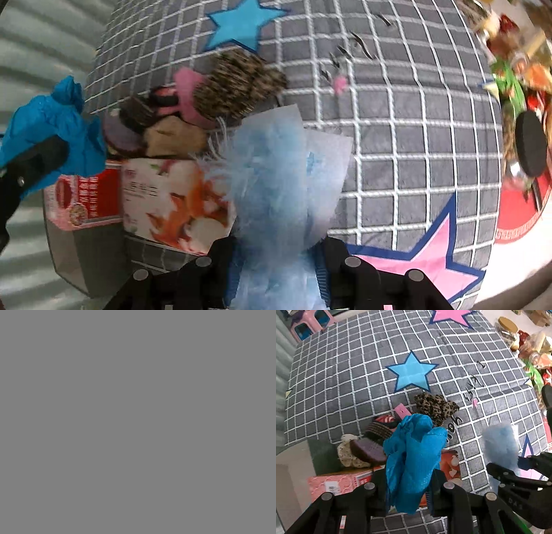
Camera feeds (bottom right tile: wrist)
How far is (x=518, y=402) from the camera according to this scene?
320 millimetres

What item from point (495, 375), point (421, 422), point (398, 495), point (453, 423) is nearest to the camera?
point (398, 495)

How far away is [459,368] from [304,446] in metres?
0.40

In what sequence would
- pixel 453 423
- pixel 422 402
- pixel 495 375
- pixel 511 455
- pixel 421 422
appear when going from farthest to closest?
pixel 495 375 > pixel 453 423 > pixel 422 402 > pixel 511 455 > pixel 421 422

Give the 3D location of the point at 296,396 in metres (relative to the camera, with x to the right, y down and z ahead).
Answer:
(-0.366, -0.082, 0.328)

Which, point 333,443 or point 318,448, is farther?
point 333,443

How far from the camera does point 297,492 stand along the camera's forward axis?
19.1 centimetres

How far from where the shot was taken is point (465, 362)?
0.35 metres

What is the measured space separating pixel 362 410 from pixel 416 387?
138 mm

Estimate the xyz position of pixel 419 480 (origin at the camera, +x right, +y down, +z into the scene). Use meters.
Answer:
(0.004, 0.034, 0.079)

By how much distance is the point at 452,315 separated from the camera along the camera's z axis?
39.6 cm

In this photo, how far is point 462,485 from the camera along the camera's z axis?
0.28 metres

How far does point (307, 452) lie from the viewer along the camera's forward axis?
19.8 centimetres

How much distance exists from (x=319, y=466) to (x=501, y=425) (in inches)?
11.86

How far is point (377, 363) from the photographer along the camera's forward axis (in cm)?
34.7

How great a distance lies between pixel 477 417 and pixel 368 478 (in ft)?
0.88

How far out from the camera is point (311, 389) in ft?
1.09

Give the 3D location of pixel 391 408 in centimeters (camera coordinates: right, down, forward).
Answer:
(-5.0, -3.0, 31.8)

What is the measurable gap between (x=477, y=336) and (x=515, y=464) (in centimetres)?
40.4

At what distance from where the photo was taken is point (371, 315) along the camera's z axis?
0.39 m

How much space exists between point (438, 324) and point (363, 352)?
10.18 inches

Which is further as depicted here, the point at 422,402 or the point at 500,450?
the point at 422,402

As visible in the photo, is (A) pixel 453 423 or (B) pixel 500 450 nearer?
(B) pixel 500 450
